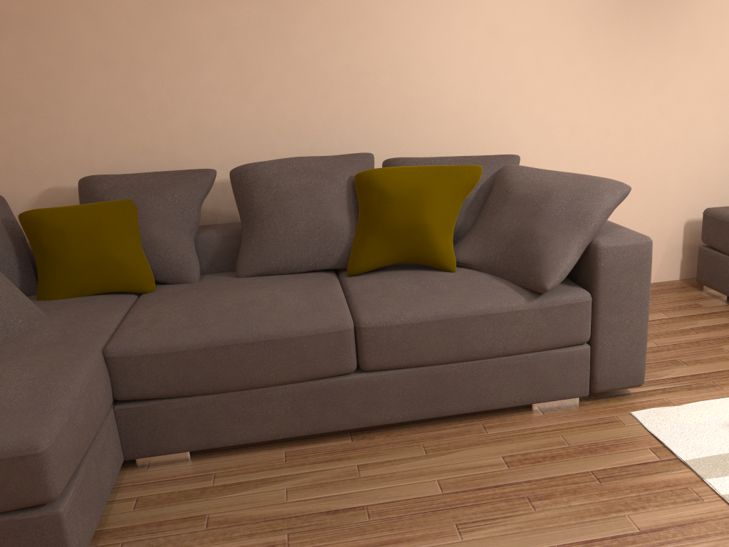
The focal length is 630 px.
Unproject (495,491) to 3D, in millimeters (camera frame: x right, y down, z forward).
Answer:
(478, 798, 2310)

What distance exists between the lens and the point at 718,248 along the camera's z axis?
3885 mm

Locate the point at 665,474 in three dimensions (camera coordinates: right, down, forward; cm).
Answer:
(111, 74, 233)

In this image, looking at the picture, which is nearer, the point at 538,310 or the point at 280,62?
the point at 538,310

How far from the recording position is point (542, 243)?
8.87ft

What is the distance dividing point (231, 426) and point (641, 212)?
303 centimetres

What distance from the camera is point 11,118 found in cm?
350

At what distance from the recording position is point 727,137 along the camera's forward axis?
4116mm

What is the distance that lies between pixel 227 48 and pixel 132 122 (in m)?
0.69

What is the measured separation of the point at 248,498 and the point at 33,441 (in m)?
0.83

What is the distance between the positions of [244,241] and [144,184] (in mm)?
624

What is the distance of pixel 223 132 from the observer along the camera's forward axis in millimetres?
3676

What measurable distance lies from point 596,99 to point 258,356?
8.94 ft

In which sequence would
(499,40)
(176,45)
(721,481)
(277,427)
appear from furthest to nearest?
1. (499,40)
2. (176,45)
3. (277,427)
4. (721,481)

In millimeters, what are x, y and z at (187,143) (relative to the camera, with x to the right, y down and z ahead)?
(-1028, -755, 3668)

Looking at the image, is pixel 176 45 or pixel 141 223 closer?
pixel 141 223

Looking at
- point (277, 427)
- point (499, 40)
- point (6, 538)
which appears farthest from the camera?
point (499, 40)

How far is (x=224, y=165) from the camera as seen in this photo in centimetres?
373

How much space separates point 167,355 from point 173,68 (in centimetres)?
184

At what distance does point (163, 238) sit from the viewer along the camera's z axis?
3204mm

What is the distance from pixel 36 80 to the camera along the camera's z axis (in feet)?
11.4

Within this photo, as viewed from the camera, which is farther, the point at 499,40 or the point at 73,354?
the point at 499,40

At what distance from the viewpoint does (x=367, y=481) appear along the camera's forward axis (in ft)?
7.98
